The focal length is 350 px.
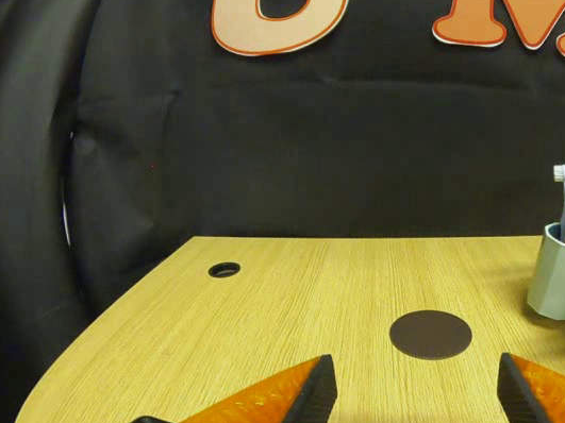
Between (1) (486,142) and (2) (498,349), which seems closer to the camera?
(2) (498,349)

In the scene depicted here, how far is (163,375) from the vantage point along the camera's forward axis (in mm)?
356

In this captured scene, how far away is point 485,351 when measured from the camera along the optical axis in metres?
0.303

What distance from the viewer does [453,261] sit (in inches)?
20.11

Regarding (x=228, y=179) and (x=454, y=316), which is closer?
(x=454, y=316)

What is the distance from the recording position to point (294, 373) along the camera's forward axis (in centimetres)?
13.3

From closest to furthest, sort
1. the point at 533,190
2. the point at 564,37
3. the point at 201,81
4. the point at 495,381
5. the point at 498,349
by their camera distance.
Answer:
1. the point at 495,381
2. the point at 498,349
3. the point at 564,37
4. the point at 533,190
5. the point at 201,81

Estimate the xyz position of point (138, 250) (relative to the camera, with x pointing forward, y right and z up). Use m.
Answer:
(0.698, -0.324, -0.086)

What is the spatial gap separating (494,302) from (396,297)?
0.464 ft

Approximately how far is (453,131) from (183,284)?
559 millimetres

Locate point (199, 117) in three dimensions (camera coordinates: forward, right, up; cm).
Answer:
(65.4, -18.0, 20.7)

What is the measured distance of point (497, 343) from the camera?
0.309 m

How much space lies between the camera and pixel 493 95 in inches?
18.48

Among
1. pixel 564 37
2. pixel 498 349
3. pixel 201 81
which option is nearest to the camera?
pixel 498 349

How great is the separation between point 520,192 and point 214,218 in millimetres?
639

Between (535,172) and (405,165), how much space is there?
25.4cm

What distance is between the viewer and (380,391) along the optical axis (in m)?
0.290

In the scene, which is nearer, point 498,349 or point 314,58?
point 498,349

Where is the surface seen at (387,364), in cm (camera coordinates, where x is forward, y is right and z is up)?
(32.6, 10.3, -19.1)

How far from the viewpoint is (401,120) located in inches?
21.39

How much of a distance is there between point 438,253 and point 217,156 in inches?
18.81

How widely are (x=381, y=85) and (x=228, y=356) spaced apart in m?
0.518

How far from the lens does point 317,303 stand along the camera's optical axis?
0.465 meters
